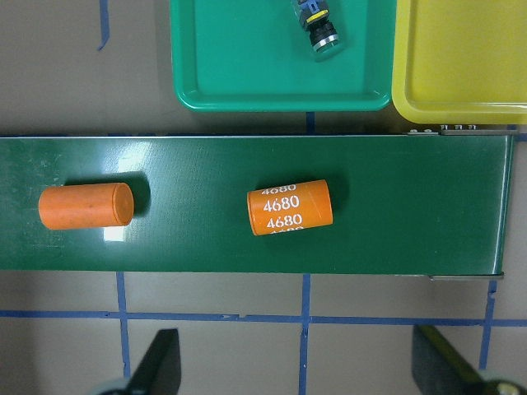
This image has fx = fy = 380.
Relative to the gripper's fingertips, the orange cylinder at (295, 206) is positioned 17 mm to the right, 25 mm up and 223 mm forward.
